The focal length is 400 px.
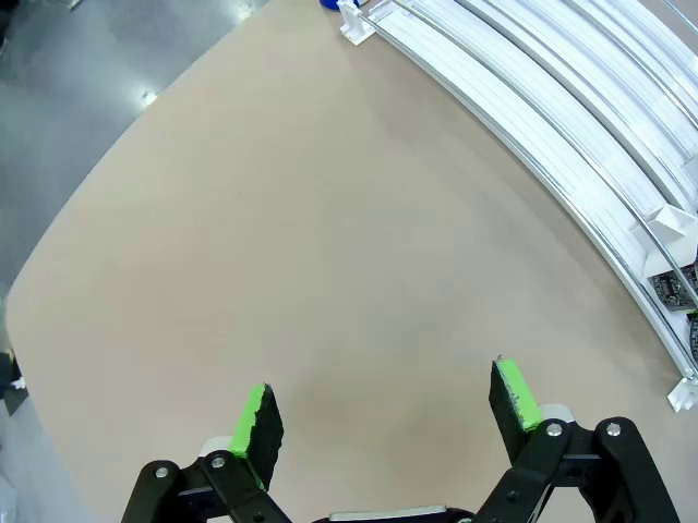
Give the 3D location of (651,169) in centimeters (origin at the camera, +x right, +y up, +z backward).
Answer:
(20.9, 6.7, -21.0)

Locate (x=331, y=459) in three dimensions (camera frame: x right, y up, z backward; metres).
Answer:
(-0.012, -0.129, -0.243)

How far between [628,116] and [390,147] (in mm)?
177

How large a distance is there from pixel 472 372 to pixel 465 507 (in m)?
0.095

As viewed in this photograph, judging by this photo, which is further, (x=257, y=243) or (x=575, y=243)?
(x=257, y=243)

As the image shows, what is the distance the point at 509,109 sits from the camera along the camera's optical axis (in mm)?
236

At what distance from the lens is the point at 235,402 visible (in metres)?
0.262

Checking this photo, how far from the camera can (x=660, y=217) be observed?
19.2 cm

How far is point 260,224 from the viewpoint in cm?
27.1

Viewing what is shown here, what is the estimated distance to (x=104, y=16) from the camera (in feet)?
5.374

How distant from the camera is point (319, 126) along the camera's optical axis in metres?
0.269

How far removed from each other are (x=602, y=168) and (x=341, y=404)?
0.760ft

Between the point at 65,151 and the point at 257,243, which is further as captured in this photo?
the point at 65,151

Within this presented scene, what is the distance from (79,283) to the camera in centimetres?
30.6

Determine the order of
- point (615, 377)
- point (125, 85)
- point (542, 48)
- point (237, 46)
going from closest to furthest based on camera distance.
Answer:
point (615, 377)
point (542, 48)
point (237, 46)
point (125, 85)

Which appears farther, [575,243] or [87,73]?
[87,73]

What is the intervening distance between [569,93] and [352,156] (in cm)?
16.2

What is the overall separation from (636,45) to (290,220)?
31.0cm

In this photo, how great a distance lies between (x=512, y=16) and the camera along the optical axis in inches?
9.54

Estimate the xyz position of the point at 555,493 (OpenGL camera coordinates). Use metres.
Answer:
(0.138, -0.152, -0.208)

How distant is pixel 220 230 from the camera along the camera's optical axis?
0.277 metres

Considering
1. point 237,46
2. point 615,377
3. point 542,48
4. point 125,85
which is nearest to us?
point 615,377

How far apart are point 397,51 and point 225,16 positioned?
5.177ft
